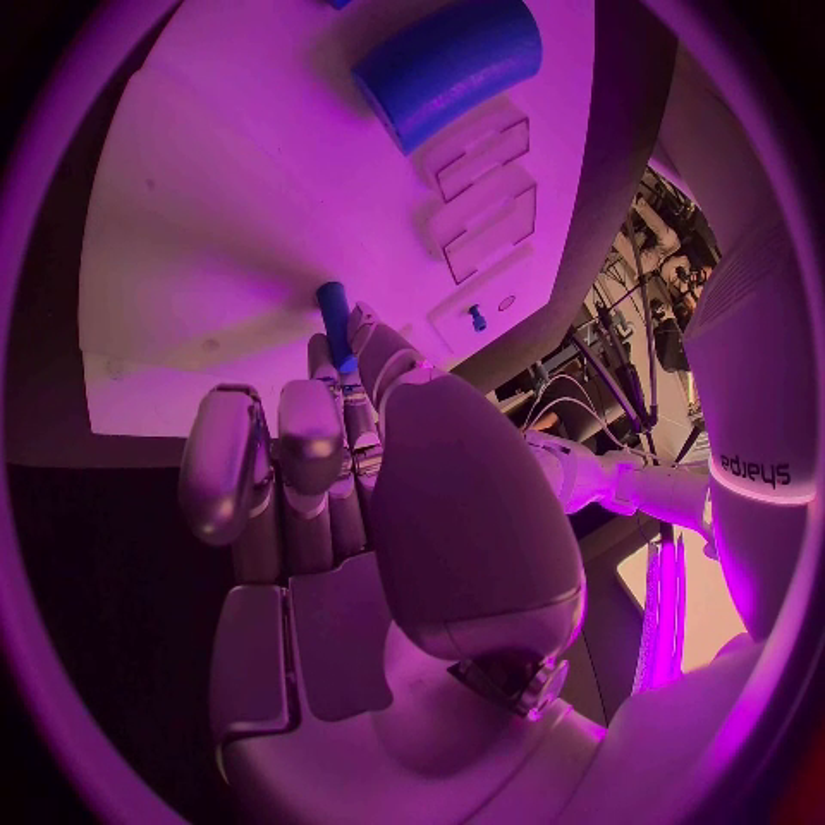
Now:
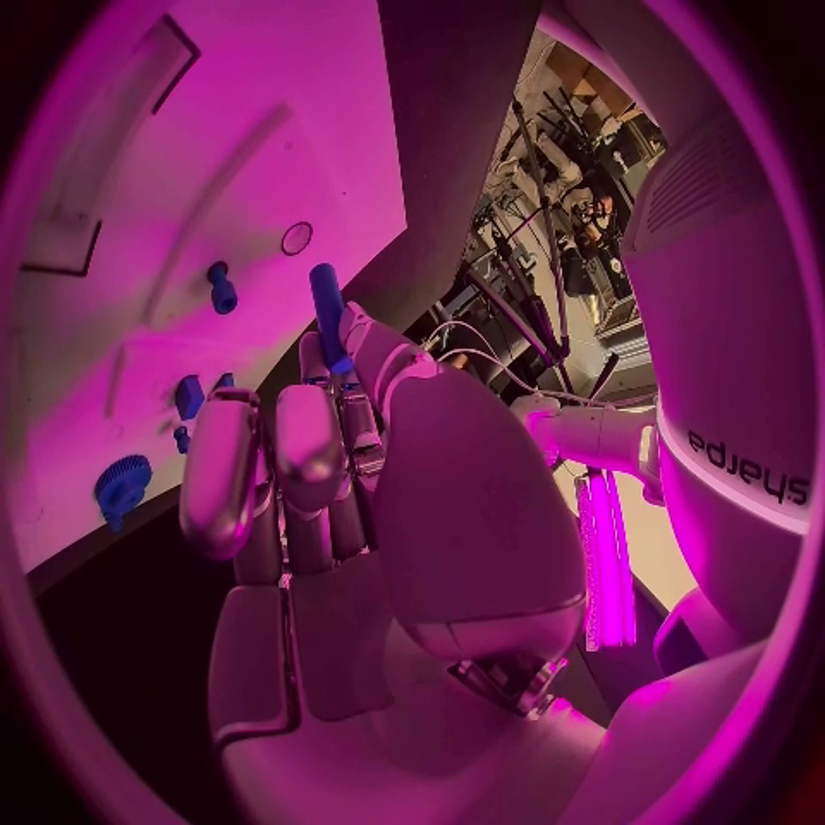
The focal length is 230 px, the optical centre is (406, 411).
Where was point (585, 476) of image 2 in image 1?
[658, 543]
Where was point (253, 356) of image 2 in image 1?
[445, 362]
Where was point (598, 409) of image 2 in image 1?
[675, 469]
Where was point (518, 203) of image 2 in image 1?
[617, 267]
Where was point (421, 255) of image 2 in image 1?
[549, 320]
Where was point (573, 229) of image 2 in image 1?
[671, 299]
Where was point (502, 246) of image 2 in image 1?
[604, 316]
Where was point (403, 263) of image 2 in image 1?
[537, 324]
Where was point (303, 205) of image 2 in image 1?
[513, 285]
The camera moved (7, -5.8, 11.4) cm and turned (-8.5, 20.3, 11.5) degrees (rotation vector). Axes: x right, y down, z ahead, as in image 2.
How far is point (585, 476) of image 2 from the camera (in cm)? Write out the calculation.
Same point in image 1: (658, 543)
Lens distortion: too large to triangulate
Depth by eye ≈ 53.0 cm
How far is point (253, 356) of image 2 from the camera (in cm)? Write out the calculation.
Same point in image 1: (445, 362)
Lens distortion: too large to triangulate
Depth by eye ≈ 18.4 cm
